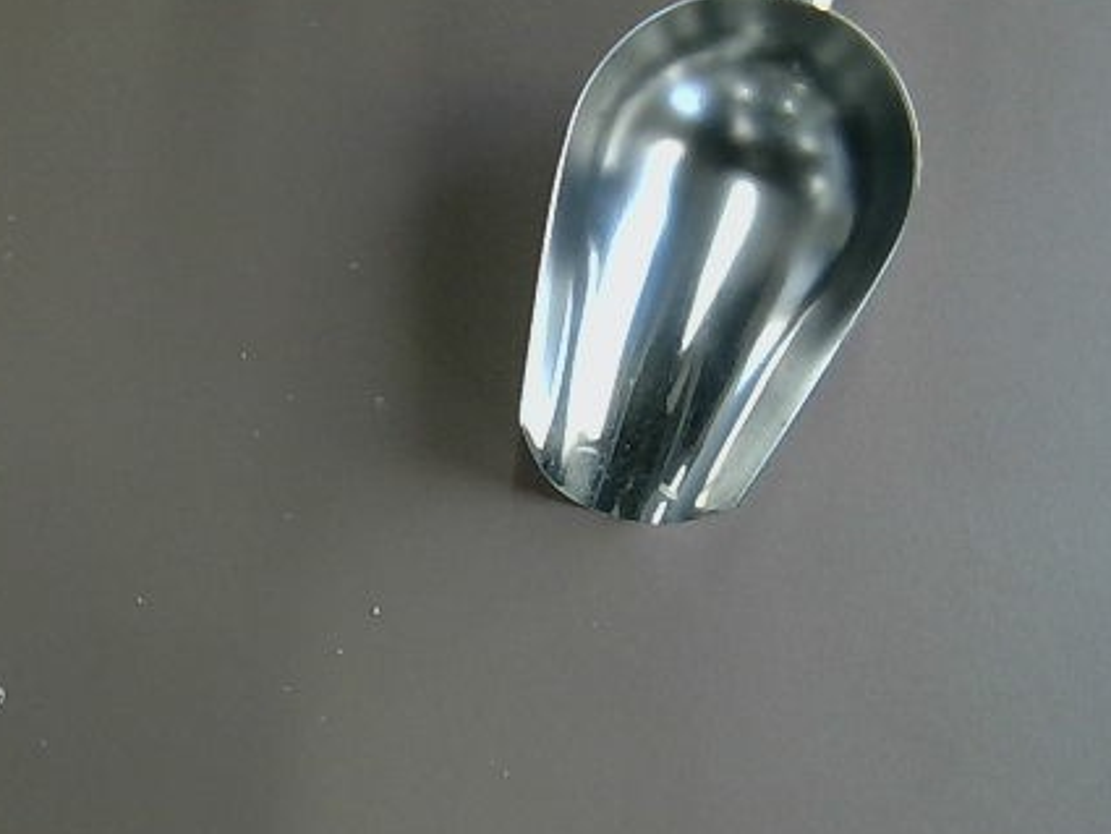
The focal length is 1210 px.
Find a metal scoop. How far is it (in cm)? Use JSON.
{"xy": [743, 155], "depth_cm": 35.3}
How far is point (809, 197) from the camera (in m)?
0.349
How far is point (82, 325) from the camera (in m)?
0.366
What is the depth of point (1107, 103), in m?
0.376
